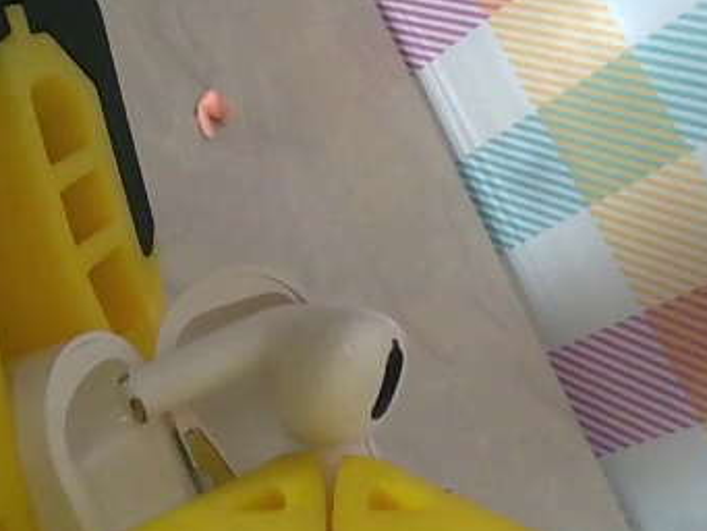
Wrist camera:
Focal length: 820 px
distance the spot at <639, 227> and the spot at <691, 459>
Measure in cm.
17 cm.

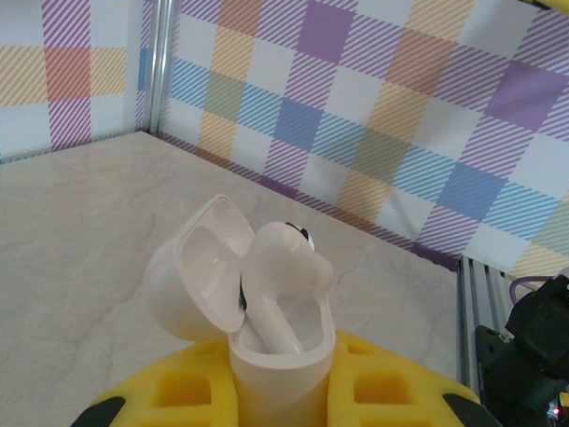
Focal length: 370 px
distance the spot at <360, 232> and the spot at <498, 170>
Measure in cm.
26 cm.

